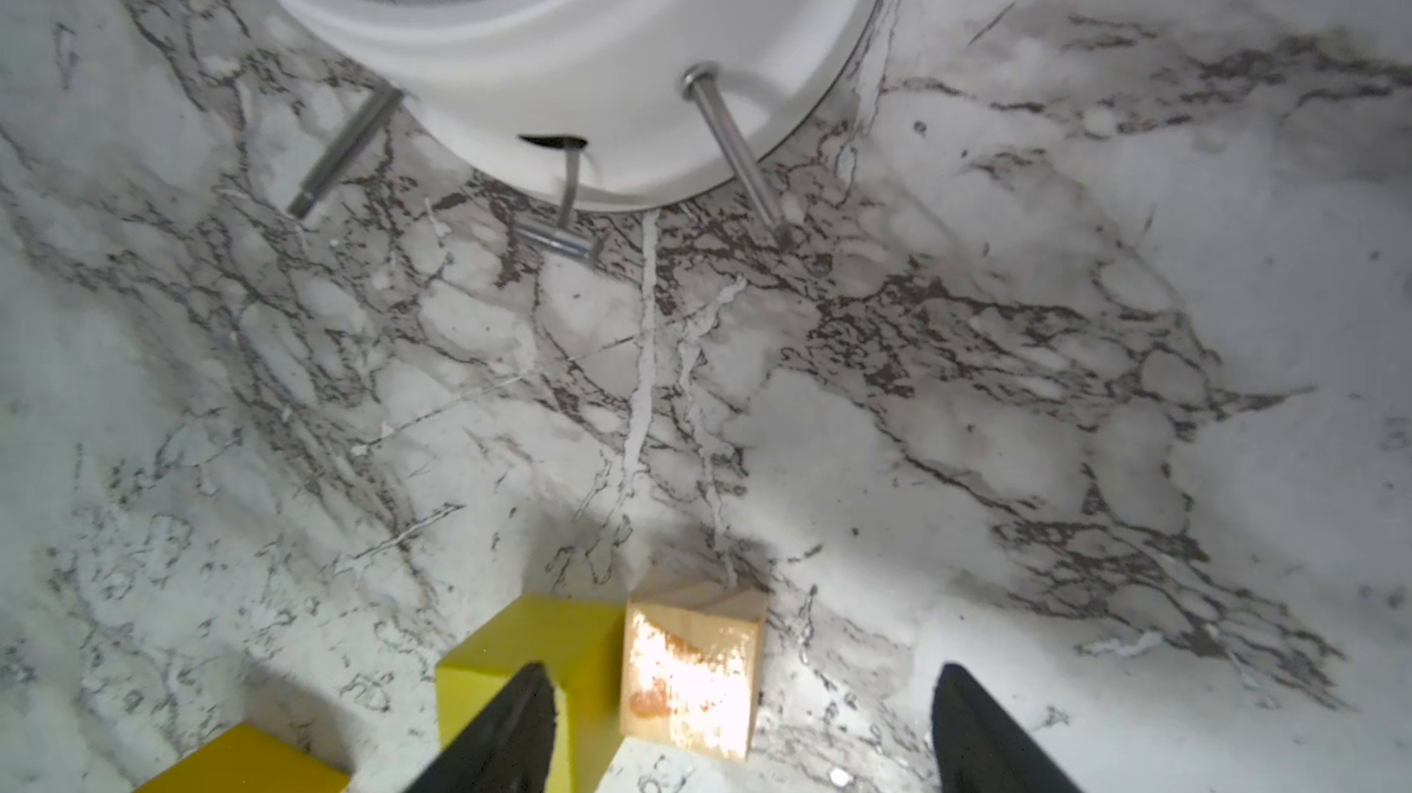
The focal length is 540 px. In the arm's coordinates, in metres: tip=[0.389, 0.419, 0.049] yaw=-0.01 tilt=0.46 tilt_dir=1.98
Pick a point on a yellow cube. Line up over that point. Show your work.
Yellow cube: pixel (541, 628)
Spot straight below the gripper: (756, 649)
Error right in the image ≈ -0.050 m
Error up in the image ≈ 0.000 m
Image right, in the arm's axes = (cos(yaw), sin(yaw)) = (cos(-0.01), sin(-0.01)) = (1.000, -0.010)
Image up, in the arm's axes = (-sin(yaw), cos(yaw)) = (0.010, 1.000)
Move = error right × image right + error up × image up = -0.050 × (1.000, -0.010) + 0.000 × (0.010, 1.000) = (-0.050, 0.001) m
Target = tip + move = (0.389, 0.419) + (-0.050, 0.001) = (0.339, 0.420) m
Distance to move = √((-0.050)² + 0.001²) = 0.050 m
Already lined up (within 0.02 m)? 0.050 ≥ 0.02, so no
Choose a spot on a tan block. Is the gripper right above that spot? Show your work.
Tan block: pixel (694, 679)
Spot straight below the gripper: (756, 649)
Error right in the image ≈ -0.013 m
Error up in the image ≈ -0.007 m
Image right, in the arm's axes = (cos(yaw), sin(yaw)) = (cos(-0.01), sin(-0.01)) = (1.000, -0.010)
Image up, in the arm's axes = (-sin(yaw), cos(yaw)) = (0.010, 1.000)
Move = error right × image right + error up × image up = -0.013 × (1.000, -0.010) + (-0.007) × (0.010, 1.000) = (-0.013, -0.007) m
Target = tip + move = (0.389, 0.419) + (-0.013, -0.007) = (0.376, 0.412) m
Distance to move = √((-0.013)² + (-0.007)²) = 0.015 m
Lined up (within 0.02 m)? 0.015 < 0.02, so yes
